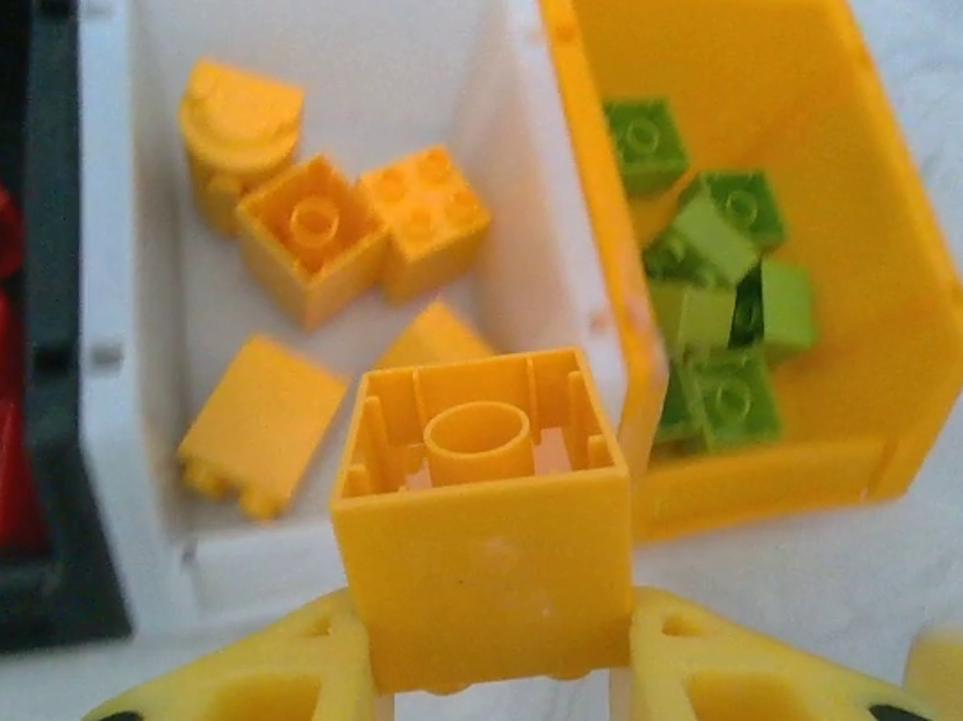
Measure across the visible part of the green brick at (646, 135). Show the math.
Actual size: about 3.6 cm
Edge pixels: (637, 100), (661, 191)
Size in the image = sqrt((661 - 637)^2 + (191 - 100)^2) = 94 px
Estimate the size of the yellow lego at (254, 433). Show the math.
Actual size: about 4.3 cm
Edge pixels: (221, 498), (295, 356)
Size in the image = sqrt((295 - 221)^2 + (498 - 356)^2) = 160 px
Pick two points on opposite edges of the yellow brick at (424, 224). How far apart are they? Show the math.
Actual size: about 4.2 cm
Edge pixels: (398, 162), (448, 279)
Size in the image = sqrt((448 - 398)^2 + (279 - 162)^2) = 127 px
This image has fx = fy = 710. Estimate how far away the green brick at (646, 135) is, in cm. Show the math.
Depth = focal length * actual size / size in the image = 710 * 3.6 / 94 = 27.2 cm
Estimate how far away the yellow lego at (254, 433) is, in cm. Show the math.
Depth = focal length * actual size / size in the image = 710 * 4.3 / 160 = 19.1 cm
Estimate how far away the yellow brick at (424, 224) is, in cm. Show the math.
Depth = focal length * actual size / size in the image = 710 * 4.2 / 127 = 23.5 cm
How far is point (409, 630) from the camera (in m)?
0.080
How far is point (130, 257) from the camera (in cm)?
15.1
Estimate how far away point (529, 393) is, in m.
0.098
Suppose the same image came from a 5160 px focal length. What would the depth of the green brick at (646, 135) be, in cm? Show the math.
Depth = focal length * actual size / size in the image = 5160 * 3.6 / 94 = 197.6 cm
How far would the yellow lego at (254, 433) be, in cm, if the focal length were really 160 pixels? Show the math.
Depth = focal length * actual size / size in the image = 160 * 4.3 / 160 = 4.3 cm
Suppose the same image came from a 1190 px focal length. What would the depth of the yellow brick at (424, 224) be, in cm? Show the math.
Depth = focal length * actual size / size in the image = 1190 * 4.2 / 127 = 39.4 cm
